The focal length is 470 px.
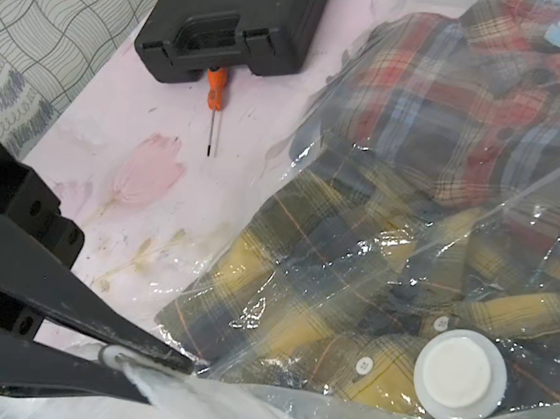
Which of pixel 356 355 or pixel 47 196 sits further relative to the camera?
pixel 356 355

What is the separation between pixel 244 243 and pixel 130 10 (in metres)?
0.577

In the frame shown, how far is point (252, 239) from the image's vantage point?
0.454m

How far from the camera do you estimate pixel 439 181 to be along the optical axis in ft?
1.233

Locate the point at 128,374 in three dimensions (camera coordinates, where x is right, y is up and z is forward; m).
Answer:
(-0.051, -0.053, 0.160)

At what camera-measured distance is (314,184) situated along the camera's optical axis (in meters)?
0.431

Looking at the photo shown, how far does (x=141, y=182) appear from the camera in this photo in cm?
62.4

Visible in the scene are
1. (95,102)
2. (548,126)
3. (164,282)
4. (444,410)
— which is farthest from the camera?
(95,102)

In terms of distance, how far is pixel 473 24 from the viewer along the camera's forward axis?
1.493 ft

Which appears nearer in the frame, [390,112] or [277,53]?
[390,112]

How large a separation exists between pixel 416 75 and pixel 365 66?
58 millimetres

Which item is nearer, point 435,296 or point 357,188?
point 435,296

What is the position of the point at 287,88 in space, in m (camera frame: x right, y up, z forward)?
(0.013, 0.136, 0.605)

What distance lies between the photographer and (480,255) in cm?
33.1

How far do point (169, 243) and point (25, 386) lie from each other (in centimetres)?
39.5

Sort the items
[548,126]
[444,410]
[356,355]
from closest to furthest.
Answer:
[444,410] → [356,355] → [548,126]

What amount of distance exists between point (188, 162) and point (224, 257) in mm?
169

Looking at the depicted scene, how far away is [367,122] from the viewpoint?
0.435 m

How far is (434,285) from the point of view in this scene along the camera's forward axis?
334mm

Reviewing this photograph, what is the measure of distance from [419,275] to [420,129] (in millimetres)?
130

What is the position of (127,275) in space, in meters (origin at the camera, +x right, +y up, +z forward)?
(-0.170, -0.072, 0.545)

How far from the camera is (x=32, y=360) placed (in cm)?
15.3

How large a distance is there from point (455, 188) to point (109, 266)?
39.8cm
